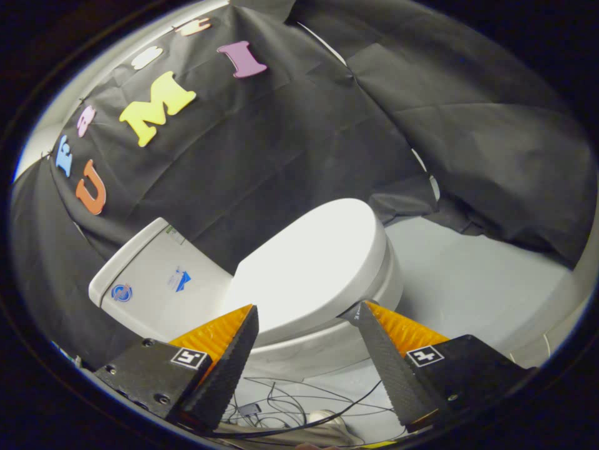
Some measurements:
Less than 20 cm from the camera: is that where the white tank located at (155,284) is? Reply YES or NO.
NO

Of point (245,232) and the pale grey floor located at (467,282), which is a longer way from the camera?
point (245,232)

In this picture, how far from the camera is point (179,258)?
50.3 cm

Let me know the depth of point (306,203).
104.5 cm

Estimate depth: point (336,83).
70.2 cm

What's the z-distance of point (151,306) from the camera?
32.3 cm

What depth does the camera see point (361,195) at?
103.6 cm

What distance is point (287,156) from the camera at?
90.9 cm

